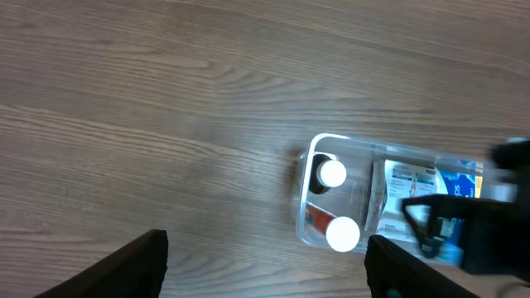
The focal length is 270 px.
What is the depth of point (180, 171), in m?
0.39
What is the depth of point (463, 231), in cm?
24.5
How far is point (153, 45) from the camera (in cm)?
40.2
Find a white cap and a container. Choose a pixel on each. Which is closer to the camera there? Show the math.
White cap: at (343, 233), depth: about 26.7 cm
Container: at (343, 201), depth: about 41.2 cm
Depths: 26.7 < 41.2
Closer to the camera: white cap
